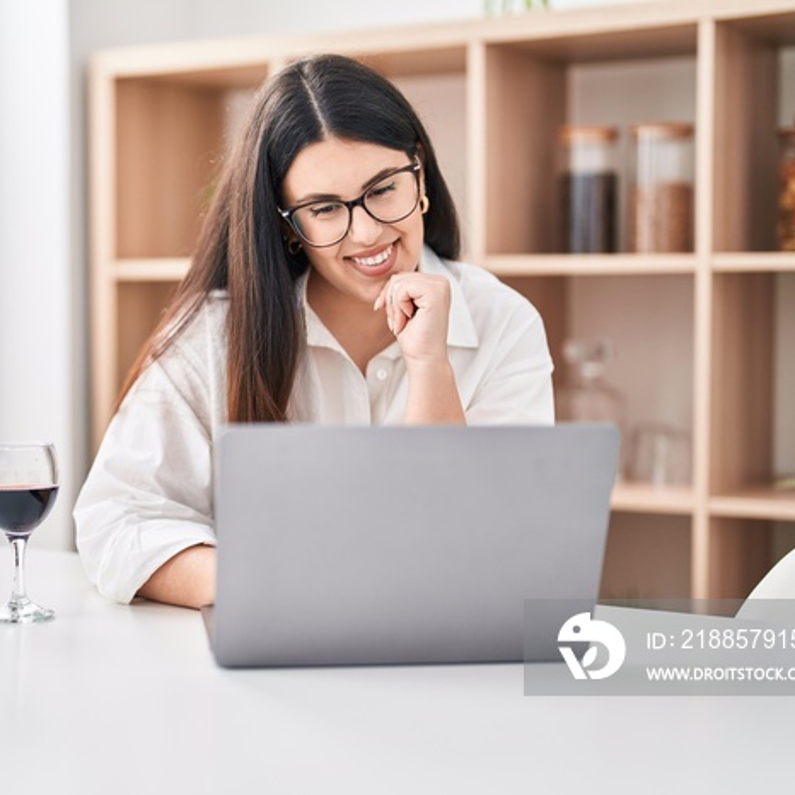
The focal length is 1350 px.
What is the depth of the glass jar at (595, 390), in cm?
302.3
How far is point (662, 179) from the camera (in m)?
2.844
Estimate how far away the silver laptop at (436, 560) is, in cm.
117.8
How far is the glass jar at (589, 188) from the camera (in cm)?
293.9
